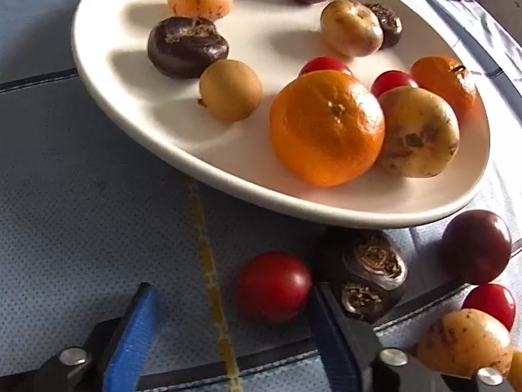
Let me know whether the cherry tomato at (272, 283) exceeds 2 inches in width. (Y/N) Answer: N
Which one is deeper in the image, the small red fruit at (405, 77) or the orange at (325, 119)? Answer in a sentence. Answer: That's the small red fruit.
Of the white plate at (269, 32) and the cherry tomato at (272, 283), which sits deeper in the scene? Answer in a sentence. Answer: My answer is the white plate.
